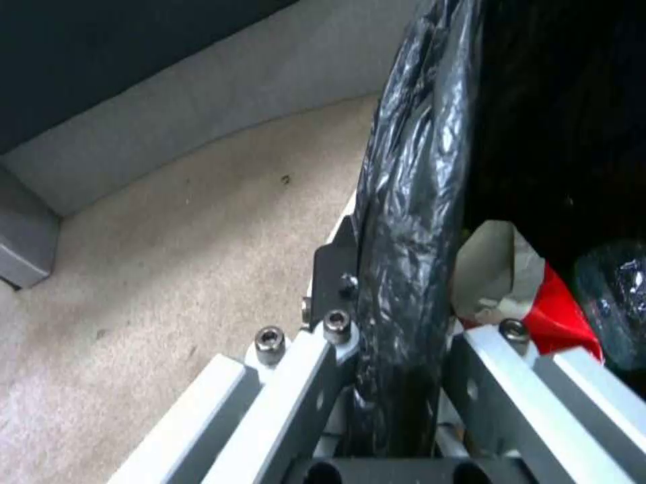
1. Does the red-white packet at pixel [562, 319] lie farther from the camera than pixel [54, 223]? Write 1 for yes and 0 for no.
0
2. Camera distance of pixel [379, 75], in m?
0.567 m.
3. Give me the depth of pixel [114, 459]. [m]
0.381 m.
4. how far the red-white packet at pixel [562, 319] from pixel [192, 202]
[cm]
53.4 cm.
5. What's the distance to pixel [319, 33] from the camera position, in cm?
52.1 cm.
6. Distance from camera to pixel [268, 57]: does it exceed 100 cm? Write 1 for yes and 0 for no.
0
